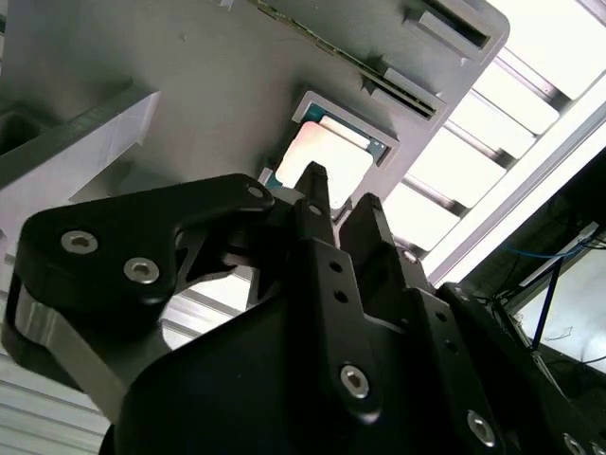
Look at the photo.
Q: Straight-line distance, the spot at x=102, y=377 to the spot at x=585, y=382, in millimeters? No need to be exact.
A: 2019
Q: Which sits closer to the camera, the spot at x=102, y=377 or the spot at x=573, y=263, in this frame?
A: spot at x=102, y=377
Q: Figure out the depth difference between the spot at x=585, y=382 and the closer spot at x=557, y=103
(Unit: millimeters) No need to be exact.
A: 1342
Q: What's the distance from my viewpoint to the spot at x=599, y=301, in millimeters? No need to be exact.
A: 1220
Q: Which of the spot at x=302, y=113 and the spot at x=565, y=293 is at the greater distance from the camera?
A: spot at x=565, y=293
